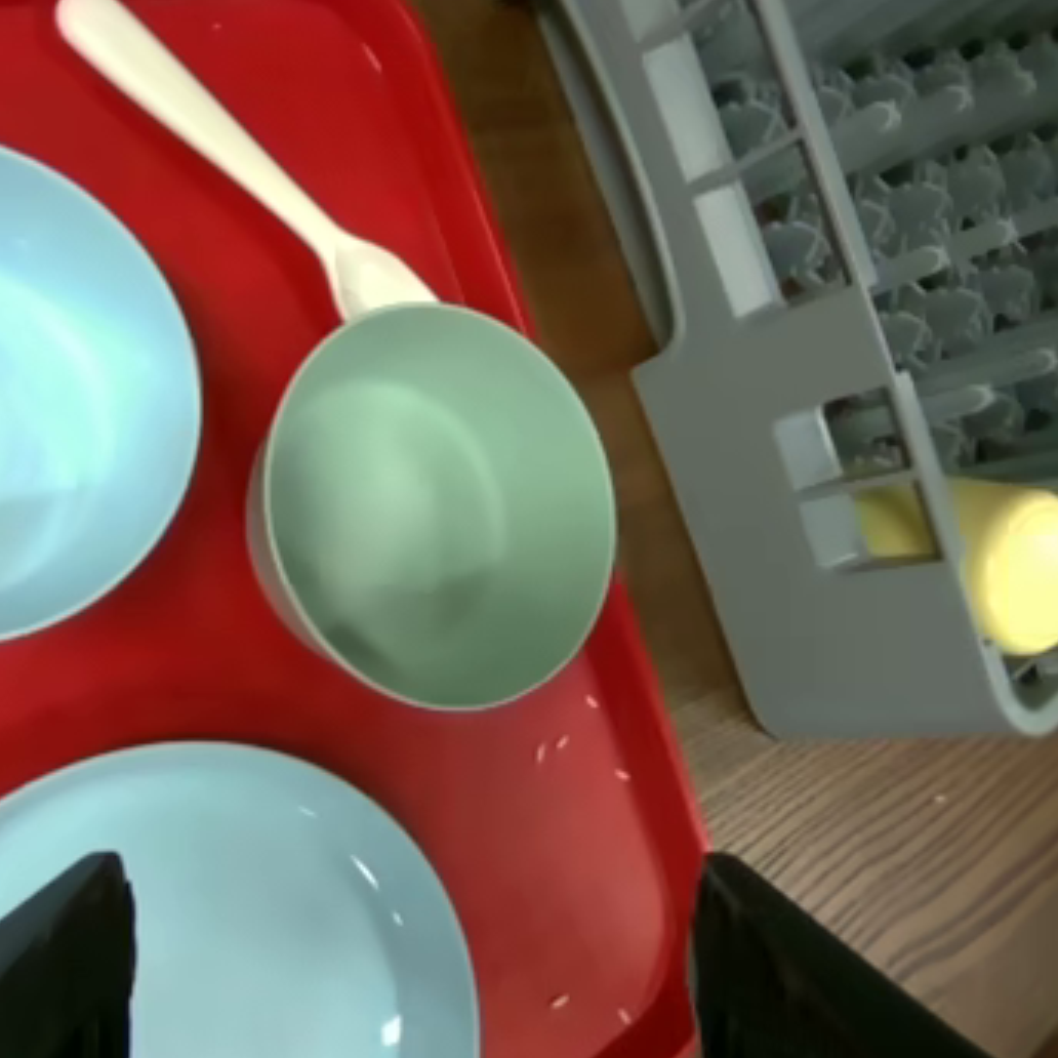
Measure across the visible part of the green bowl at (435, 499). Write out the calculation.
Real span: about 11.7 cm
Opposite edges: (356, 675), (524, 339)
Span in the image = sqrt((524 - 356)^2 + (675 - 339)^2) = 376 px
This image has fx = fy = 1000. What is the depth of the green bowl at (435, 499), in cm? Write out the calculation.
Depth = focal length * real span / span in the image = 1000 * 11.7 / 376 = 31.1 cm
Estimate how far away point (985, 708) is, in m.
0.328
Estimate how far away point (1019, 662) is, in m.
0.370
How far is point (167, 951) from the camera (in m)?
0.275
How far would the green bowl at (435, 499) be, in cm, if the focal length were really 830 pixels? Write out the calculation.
Depth = focal length * real span / span in the image = 830 * 11.7 / 376 = 25.8 cm
